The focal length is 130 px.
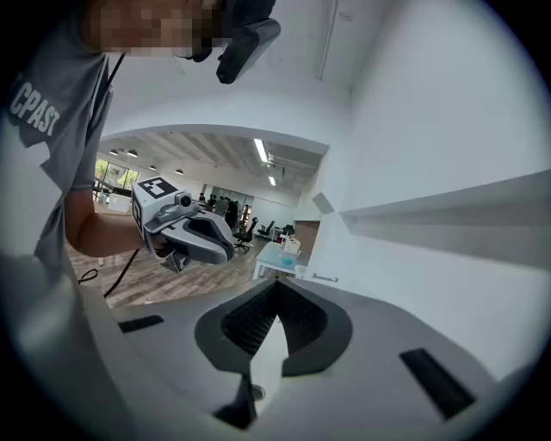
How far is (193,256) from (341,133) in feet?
5.209

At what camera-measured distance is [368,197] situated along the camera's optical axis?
637 mm

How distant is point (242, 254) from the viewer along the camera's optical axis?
3.654 m

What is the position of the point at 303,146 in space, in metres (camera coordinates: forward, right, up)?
(1.393, 0.309, 0.805)

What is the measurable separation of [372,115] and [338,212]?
790 mm

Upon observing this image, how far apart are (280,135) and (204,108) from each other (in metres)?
1.114

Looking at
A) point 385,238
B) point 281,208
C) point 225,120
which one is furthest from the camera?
point 281,208

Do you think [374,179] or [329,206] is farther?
[329,206]

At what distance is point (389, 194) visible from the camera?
1.496 ft

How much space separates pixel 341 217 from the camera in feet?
3.413

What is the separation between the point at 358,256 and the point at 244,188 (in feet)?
15.319

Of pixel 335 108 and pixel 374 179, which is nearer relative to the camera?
pixel 374 179

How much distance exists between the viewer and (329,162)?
1073mm

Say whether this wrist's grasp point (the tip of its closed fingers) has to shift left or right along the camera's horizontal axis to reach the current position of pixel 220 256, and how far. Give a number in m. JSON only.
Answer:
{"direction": "left", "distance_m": 0.063}

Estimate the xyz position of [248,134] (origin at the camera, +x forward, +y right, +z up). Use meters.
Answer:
(1.424, -0.349, 0.996)

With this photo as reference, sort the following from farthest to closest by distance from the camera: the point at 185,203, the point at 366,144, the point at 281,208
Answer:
the point at 281,208, the point at 366,144, the point at 185,203

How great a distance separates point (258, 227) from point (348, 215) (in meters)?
4.192

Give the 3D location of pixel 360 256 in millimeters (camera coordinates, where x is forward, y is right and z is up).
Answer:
(788, 575, -277)

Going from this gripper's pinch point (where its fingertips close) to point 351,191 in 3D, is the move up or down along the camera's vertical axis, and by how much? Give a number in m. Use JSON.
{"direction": "up", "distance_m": 0.233}

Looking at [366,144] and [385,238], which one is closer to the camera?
[385,238]

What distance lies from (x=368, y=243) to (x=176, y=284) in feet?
7.992

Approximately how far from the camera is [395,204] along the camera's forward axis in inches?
17.03

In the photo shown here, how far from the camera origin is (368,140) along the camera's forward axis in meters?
0.696

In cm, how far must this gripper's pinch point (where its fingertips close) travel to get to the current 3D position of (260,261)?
169.4

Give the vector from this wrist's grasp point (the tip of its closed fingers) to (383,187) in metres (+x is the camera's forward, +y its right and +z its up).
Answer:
(0.400, 0.510, 0.189)

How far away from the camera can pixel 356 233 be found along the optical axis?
912 millimetres

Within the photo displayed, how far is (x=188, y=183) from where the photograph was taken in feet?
15.633
